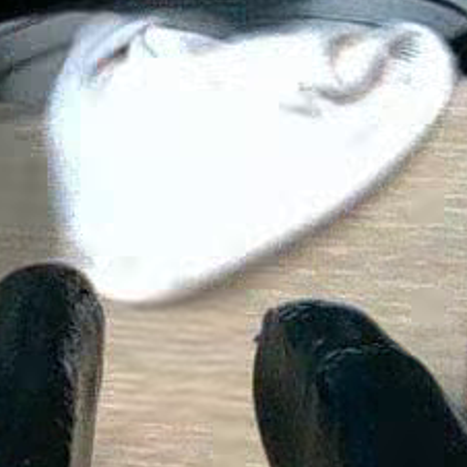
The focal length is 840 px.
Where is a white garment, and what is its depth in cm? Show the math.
Position in the image: (203, 151)
Edges: (51, 157), (398, 165)
Size in pixels = √((398 − 51)² + (165 − 157)²) = 347 px
Actual size ≈ 13.7 cm
Depth = focal length × actual size / size in pixels = 840 × 13.7 / 347 = 33.2 cm
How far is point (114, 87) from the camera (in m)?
0.34
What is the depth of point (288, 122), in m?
0.31
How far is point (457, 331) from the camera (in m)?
0.34
